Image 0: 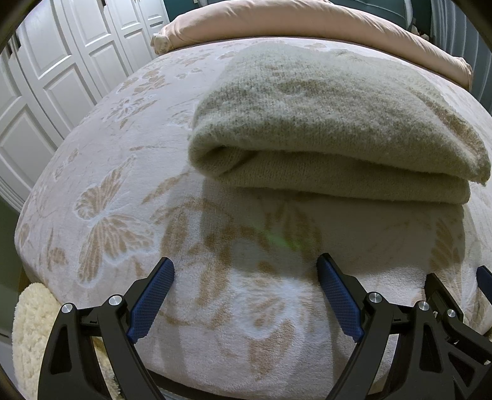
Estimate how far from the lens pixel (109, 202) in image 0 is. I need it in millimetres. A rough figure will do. approx. 148 mm
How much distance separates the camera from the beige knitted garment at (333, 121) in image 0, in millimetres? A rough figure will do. approx. 84 mm
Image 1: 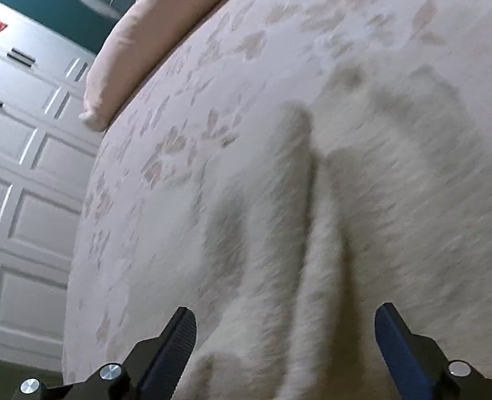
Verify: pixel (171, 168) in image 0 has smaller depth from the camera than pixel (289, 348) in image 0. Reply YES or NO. NO
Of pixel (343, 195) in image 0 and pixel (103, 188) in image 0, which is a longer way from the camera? pixel (103, 188) in image 0
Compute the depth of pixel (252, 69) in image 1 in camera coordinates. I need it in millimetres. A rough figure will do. approx. 396 mm
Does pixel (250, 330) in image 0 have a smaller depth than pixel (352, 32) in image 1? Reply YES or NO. YES
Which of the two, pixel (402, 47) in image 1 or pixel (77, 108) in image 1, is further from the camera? pixel (77, 108) in image 1
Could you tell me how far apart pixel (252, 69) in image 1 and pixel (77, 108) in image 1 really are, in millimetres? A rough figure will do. approx. 1701 mm
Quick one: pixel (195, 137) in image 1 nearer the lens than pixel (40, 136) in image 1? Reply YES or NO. YES
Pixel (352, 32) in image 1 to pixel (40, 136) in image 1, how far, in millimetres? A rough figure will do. approx. 1670 mm
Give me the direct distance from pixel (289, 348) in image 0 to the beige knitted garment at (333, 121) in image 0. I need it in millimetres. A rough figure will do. approx. 120 mm
